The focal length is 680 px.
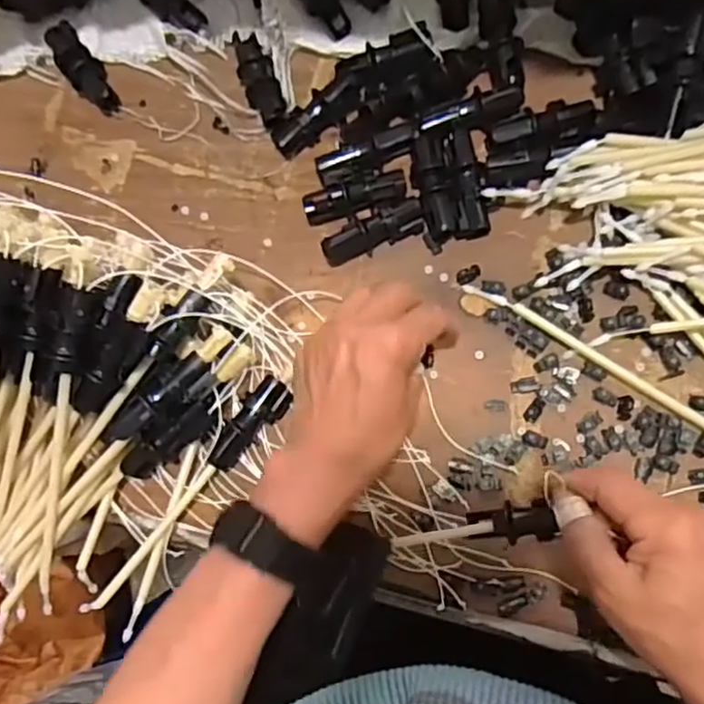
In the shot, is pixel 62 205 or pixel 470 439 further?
pixel 62 205

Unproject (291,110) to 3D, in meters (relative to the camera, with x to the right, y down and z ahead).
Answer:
(-0.039, -0.153, 0.469)

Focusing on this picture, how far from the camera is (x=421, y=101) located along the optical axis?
0.439m

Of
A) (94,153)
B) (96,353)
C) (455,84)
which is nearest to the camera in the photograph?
(96,353)

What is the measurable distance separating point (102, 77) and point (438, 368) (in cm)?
30.6

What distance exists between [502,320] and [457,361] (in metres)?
0.039

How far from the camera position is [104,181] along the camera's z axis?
49.2 centimetres

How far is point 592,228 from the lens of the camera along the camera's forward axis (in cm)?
44.4

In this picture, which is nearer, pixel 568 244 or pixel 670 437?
pixel 670 437

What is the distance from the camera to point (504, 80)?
45.6 centimetres

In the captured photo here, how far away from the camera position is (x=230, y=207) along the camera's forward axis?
1.570 ft

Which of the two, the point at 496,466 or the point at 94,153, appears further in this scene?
the point at 94,153

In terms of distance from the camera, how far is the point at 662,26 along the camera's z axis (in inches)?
16.37

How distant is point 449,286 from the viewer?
0.449 m

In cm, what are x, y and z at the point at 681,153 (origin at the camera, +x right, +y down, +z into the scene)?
(19.1, -11.1, 40.8)

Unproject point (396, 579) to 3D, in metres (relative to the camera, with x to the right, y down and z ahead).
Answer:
(0.027, 0.139, 0.396)

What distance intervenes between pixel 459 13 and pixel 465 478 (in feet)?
0.999

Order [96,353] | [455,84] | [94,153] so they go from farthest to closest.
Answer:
[94,153] → [455,84] → [96,353]

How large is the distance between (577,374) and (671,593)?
0.523 ft

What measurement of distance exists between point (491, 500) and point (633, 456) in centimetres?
9.0

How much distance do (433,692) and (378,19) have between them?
17.15 inches

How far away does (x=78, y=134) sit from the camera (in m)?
0.501

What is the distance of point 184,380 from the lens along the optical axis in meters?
0.393
